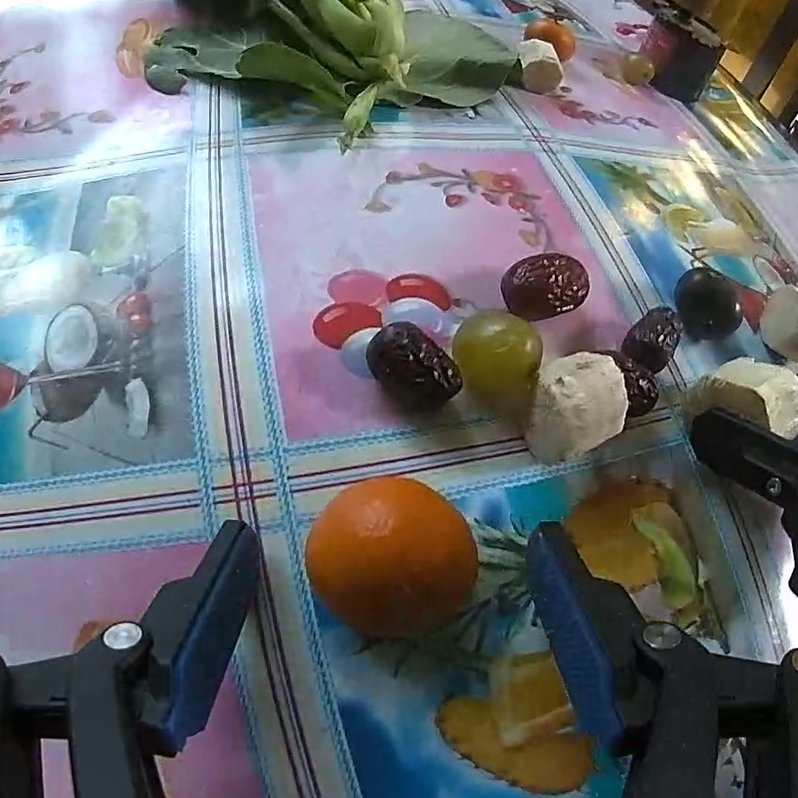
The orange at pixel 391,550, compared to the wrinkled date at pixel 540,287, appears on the left side in the image.
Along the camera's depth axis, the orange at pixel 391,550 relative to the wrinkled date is closer.
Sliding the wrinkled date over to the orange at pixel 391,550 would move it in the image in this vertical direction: down.
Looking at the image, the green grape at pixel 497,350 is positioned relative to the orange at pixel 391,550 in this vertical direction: up.
